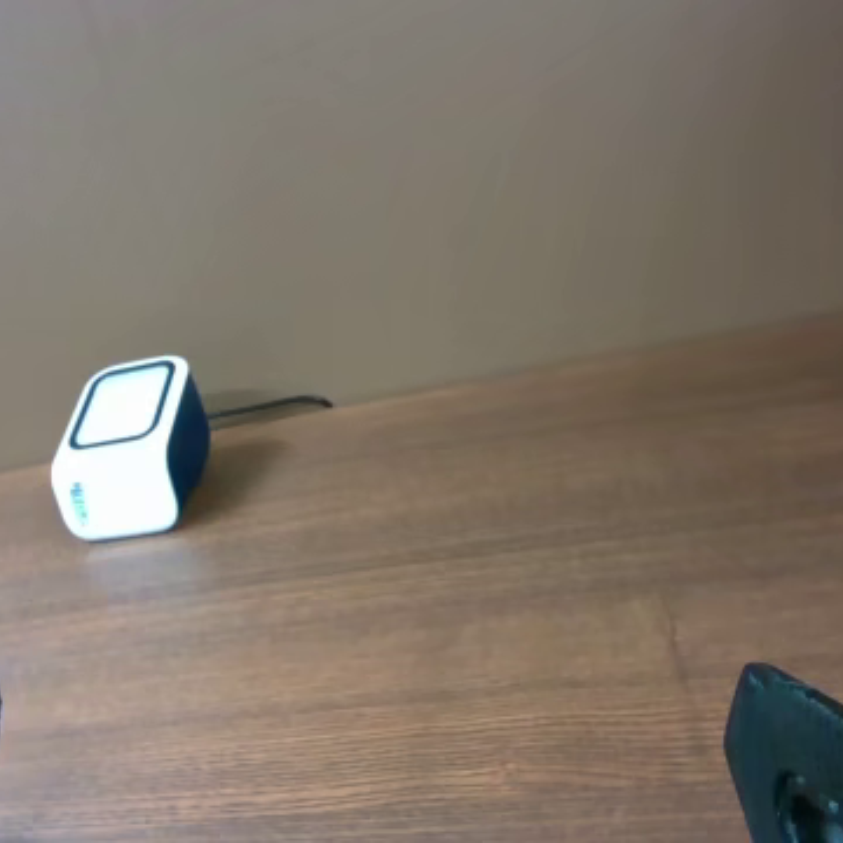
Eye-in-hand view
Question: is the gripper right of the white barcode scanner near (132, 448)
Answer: yes

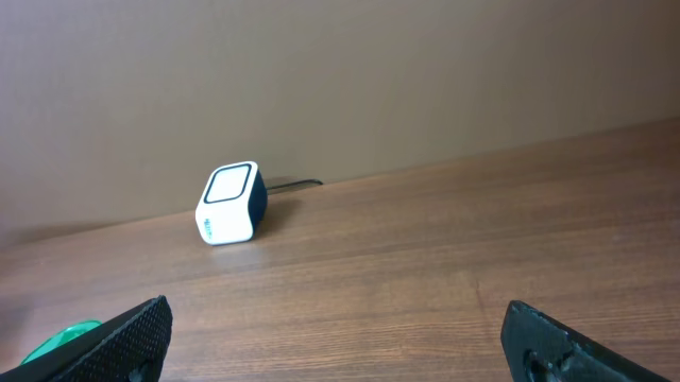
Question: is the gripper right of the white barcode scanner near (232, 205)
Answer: yes

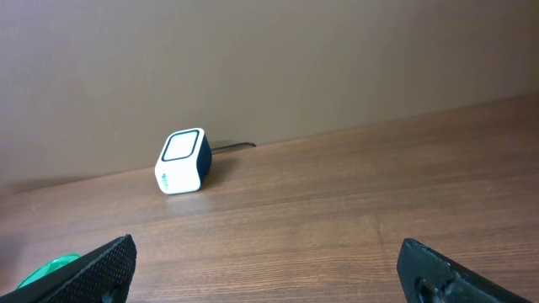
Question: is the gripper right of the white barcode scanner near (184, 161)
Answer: yes

